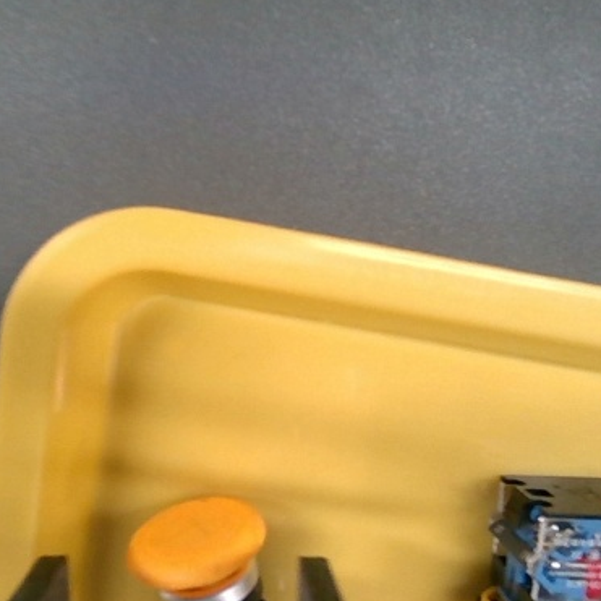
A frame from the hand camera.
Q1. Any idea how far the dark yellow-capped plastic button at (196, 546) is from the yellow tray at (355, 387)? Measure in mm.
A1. 64 mm.

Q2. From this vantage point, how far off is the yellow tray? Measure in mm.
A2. 183 mm.

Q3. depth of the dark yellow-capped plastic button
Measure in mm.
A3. 168 mm.

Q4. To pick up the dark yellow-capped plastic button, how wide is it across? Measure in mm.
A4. 39 mm.

